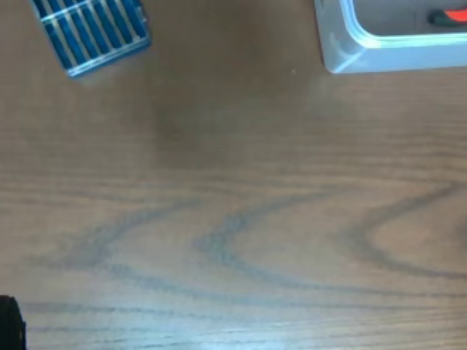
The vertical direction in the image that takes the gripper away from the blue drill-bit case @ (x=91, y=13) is down.
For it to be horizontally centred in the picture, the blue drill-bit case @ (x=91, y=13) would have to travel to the right.
